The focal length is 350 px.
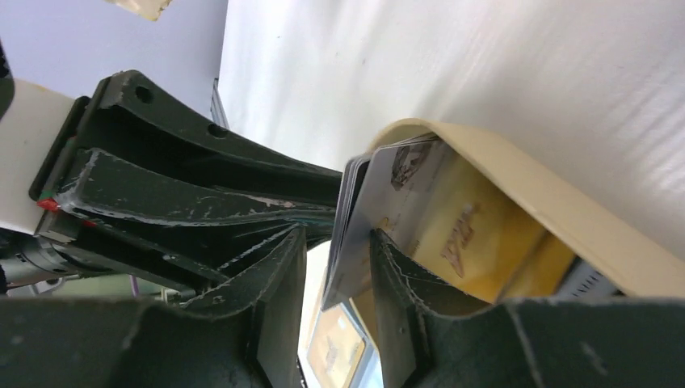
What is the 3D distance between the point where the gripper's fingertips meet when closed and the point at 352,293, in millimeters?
37

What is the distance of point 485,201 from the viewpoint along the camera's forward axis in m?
0.154

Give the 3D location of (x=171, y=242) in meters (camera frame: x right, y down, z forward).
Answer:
(-0.071, 0.020, 0.145)

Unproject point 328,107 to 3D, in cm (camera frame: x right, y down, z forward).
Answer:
(-1.0, -7.3, 29.0)

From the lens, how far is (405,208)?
0.157m

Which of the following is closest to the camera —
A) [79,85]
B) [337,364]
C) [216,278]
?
[216,278]

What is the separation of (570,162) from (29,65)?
0.804 metres

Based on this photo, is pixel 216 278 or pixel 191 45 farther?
pixel 191 45

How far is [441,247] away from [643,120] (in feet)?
0.294

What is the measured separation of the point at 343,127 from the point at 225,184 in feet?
0.399

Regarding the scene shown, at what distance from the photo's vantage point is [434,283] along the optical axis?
0.087 meters

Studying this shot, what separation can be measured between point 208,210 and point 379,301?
0.075 m

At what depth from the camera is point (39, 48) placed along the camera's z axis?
23.01 inches

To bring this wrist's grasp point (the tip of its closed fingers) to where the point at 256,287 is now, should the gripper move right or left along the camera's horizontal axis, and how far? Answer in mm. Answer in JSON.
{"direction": "left", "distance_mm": 19}

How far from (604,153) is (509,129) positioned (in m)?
0.038

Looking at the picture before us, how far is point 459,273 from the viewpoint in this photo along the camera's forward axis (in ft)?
0.533

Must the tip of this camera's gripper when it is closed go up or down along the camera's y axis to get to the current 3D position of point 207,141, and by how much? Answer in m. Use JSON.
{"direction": "up", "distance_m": 0.041}

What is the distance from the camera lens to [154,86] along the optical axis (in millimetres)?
149

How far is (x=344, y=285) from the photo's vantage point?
161 millimetres

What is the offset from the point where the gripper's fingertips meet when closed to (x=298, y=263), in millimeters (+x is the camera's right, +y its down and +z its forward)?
(-14, 8, -23)

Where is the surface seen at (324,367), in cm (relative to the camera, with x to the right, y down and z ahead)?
(-1.4, 14.2, 28.7)

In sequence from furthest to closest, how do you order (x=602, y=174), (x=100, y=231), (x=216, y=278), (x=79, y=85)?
(x=79, y=85) > (x=216, y=278) > (x=100, y=231) > (x=602, y=174)

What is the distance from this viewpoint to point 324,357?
288mm

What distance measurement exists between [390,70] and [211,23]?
0.570 metres

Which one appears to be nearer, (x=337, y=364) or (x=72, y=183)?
(x=72, y=183)

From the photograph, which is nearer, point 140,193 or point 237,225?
point 140,193

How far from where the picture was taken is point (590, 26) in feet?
0.391
